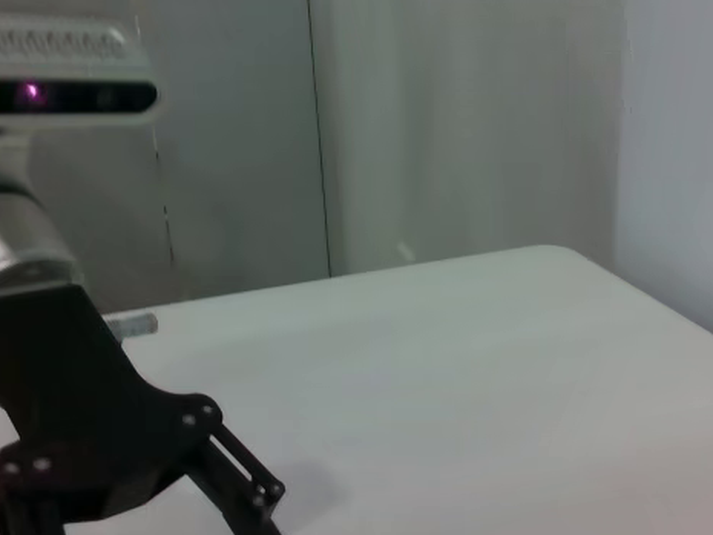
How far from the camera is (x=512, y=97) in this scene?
41.69 inches

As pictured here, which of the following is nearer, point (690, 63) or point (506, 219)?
point (690, 63)

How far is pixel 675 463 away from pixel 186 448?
1.024 feet

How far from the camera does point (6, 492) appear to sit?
295mm

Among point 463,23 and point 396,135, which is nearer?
point 463,23

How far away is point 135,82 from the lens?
0.351 metres

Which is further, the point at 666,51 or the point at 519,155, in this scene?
the point at 519,155

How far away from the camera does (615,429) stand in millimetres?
557

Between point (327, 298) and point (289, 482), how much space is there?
0.823 ft

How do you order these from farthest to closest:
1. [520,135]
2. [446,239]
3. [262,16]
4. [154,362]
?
1. [262,16]
2. [446,239]
3. [520,135]
4. [154,362]

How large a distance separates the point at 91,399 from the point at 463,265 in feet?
1.693

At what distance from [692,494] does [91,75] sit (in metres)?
0.368

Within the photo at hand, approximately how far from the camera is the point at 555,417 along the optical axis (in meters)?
0.570

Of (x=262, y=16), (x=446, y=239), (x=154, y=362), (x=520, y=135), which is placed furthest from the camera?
(x=262, y=16)

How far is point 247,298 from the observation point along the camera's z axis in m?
0.756

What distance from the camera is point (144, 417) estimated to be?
1.060ft

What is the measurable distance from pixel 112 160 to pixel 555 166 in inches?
37.30

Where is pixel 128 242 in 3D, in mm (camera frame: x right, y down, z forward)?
(-429, -46, 1746)

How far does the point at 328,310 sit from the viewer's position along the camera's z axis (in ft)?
2.390

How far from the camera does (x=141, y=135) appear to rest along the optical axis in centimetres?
168.1

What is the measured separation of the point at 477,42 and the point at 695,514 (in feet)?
2.457

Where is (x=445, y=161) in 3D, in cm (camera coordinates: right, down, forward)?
(12.2, -14.6, 127.2)

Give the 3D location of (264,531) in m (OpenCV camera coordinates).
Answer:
(-0.034, 0.098, 0.351)
